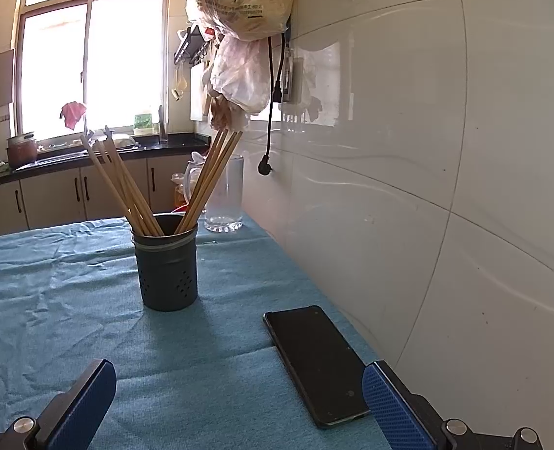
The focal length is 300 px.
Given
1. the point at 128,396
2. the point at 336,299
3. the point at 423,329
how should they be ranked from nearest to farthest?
the point at 128,396, the point at 423,329, the point at 336,299

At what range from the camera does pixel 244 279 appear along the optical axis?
42.6 cm

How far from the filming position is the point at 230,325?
32.6cm

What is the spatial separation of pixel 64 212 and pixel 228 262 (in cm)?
135.5

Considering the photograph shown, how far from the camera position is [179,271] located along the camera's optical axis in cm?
32.7

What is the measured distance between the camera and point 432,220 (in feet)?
1.195

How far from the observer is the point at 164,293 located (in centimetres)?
32.7

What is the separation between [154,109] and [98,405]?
2.158 meters

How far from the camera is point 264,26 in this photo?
601 millimetres

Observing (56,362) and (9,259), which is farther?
(9,259)

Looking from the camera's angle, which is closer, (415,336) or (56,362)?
(56,362)

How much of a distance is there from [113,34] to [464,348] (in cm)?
242.7

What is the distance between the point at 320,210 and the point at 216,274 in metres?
0.288

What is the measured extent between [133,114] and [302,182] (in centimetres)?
169.4

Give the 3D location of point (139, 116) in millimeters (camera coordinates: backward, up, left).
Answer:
(-1822, 785, 912)

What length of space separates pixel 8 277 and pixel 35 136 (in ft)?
6.237

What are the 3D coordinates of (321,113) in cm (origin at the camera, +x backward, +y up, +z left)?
(-58.9, 23.2, -9.6)

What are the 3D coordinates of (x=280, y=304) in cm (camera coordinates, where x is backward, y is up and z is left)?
(-37.4, -10.2, -0.6)

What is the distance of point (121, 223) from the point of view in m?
0.600

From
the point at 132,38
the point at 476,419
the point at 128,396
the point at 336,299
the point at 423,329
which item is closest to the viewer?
the point at 128,396

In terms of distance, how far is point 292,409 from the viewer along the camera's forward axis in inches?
8.72

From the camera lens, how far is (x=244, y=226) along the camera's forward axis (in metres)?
0.627

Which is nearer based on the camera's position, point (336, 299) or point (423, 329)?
point (423, 329)
